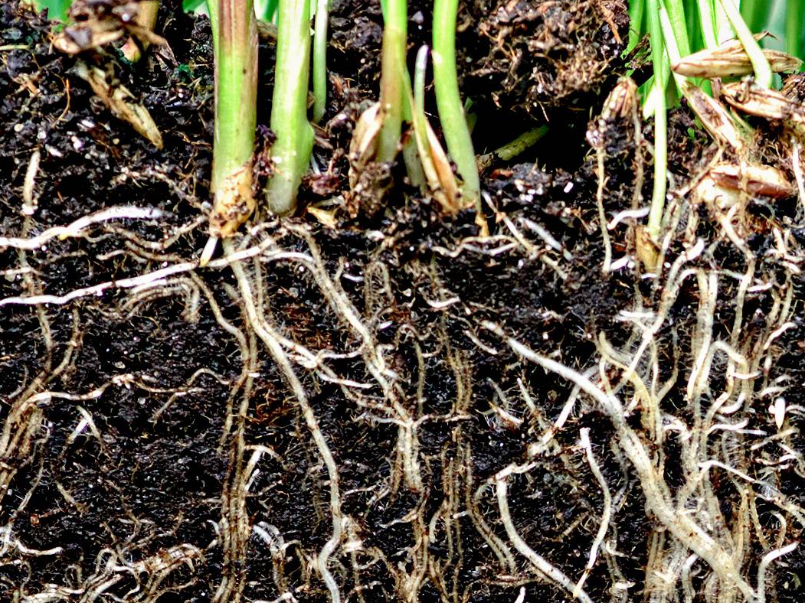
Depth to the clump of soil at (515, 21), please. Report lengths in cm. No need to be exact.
Looks like 8 cm.

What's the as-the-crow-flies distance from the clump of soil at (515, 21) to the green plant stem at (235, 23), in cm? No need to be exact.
Straight line: 2 cm.

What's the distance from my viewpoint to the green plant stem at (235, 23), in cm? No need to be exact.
The green plant stem at (235, 23) sits about 7 cm away.

